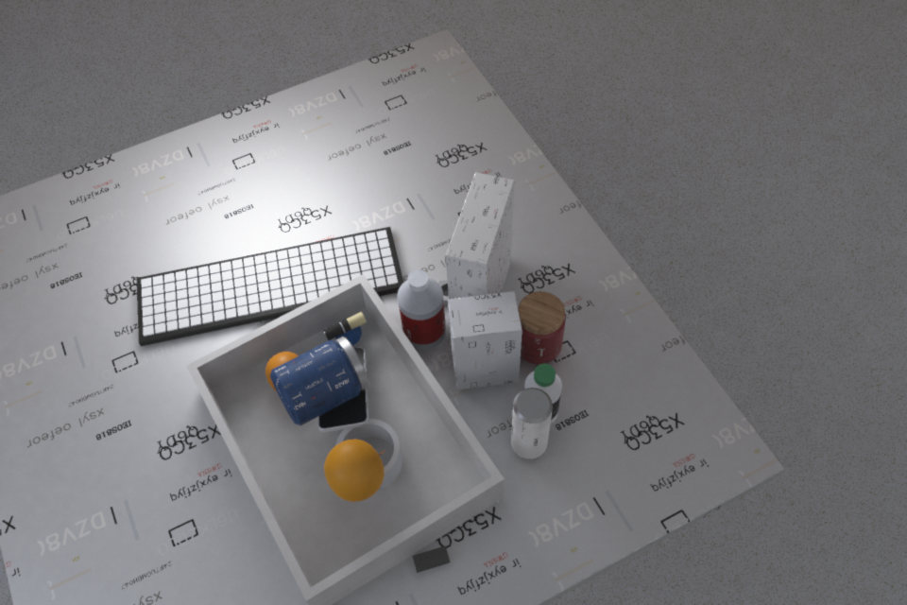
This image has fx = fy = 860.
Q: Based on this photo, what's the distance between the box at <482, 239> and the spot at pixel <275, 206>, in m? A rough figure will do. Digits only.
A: 0.5
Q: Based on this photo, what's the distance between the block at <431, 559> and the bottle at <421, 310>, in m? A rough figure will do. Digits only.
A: 0.4
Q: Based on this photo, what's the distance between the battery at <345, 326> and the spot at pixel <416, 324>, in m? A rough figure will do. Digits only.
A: 0.1
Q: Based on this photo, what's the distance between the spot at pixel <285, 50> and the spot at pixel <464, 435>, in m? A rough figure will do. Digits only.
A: 1.9
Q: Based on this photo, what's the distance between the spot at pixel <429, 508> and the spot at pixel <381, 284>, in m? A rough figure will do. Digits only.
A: 0.4
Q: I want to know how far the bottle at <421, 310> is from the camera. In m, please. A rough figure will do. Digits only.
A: 1.3
